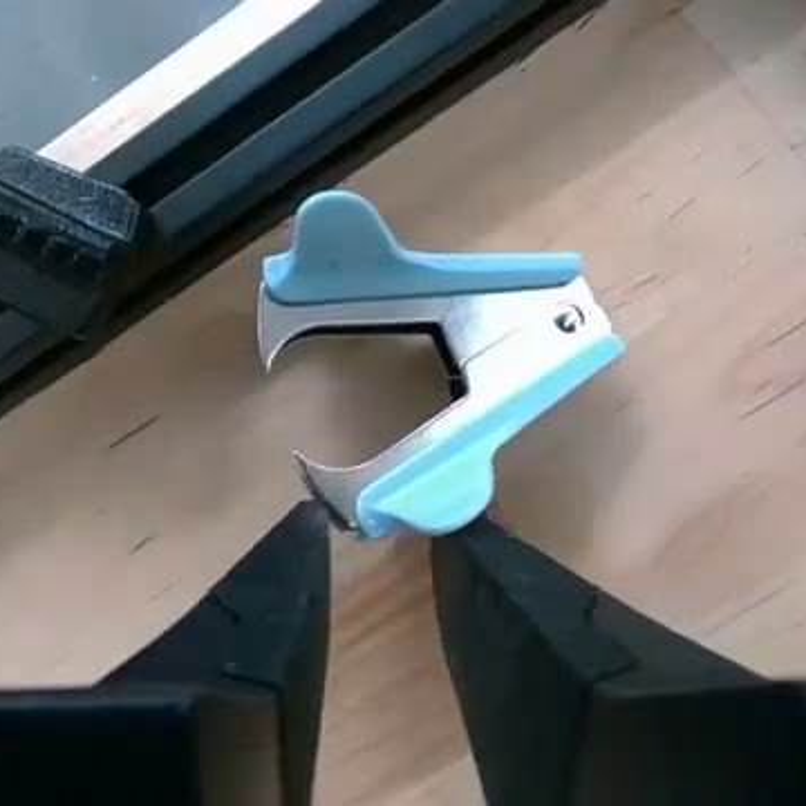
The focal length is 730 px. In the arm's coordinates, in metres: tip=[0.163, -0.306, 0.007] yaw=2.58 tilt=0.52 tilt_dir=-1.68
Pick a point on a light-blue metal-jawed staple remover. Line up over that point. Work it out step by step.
Light-blue metal-jawed staple remover: pixel (527, 339)
Going straight down, the gripper lands at: (393, 526)
Error right in the image ≈ 0.020 m
Error up in the image ≈ 0.027 m
Image right, in the arm's axes = (cos(yaw), sin(yaw)) = (cos(2.58), sin(2.58)) = (-0.846, 0.533)
Image up, in the arm's axes = (-sin(yaw), cos(yaw)) = (-0.533, -0.846)
Move = error right · image right + error up · image up = 0.020 · (-0.846, 0.533) + 0.027 · (-0.533, -0.846) = (-0.031, -0.012) m
Goal = tip + move = (0.163, -0.306) + (-0.031, -0.012) = (0.132, -0.318) m
Distance to move = √((-0.031)² + (-0.012)²) = 0.033 m
Lined up before moving (within 0.02 m)? 0.033 ≥ 0.02, so no
